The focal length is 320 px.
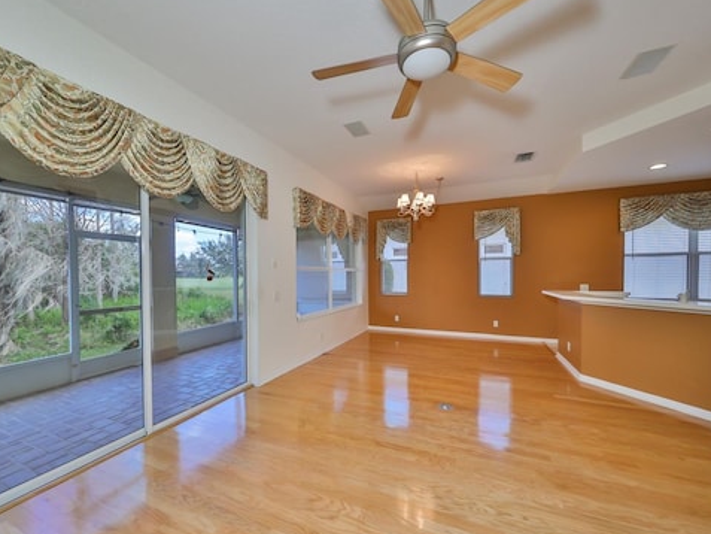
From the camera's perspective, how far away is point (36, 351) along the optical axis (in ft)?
8.89

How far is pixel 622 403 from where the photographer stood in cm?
322

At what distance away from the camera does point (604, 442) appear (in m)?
2.49

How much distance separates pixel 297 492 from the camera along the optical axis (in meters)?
1.87

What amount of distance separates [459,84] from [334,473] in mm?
3247

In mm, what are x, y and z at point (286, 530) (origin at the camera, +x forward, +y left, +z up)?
(1594, 365, -1382)

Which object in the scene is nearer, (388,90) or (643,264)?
(388,90)

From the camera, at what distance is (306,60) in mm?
2467

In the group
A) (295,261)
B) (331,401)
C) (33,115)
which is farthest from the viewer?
(295,261)

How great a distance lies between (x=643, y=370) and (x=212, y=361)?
503 cm

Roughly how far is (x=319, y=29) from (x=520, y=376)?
4.22 m

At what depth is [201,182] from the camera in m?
2.84

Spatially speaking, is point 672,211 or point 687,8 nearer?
point 687,8

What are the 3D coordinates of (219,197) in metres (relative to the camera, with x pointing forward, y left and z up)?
(3.05, 1.34, 0.67)

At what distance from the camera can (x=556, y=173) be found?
17.6 feet

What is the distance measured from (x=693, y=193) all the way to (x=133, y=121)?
7449mm

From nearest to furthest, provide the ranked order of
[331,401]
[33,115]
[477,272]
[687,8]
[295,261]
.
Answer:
[33,115]
[687,8]
[331,401]
[295,261]
[477,272]

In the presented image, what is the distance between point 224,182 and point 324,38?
157cm

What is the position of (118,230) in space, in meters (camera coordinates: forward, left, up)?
(2.67, 2.07, 0.31)

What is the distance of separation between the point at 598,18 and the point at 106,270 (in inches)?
166

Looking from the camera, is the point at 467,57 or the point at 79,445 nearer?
the point at 467,57

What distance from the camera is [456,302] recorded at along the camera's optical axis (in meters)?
6.52

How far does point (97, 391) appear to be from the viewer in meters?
3.04
